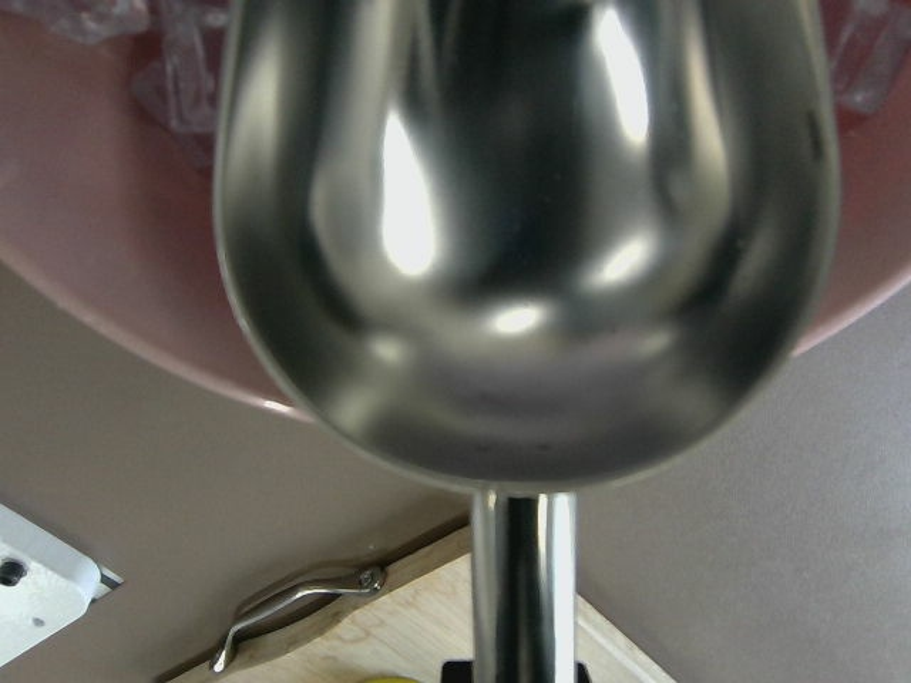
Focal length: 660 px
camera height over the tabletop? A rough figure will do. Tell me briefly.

The camera is at 201 mm.

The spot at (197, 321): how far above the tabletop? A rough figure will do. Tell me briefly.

It's 84 mm up.

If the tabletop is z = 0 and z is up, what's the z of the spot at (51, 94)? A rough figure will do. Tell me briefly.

Its height is 64 mm.

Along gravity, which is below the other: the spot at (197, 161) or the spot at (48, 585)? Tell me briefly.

It's the spot at (48, 585).

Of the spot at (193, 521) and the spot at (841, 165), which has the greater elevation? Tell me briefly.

It's the spot at (841, 165).

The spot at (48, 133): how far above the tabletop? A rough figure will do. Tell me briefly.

It's 70 mm up.

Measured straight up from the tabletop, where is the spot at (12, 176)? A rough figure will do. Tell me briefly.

Its height is 82 mm.

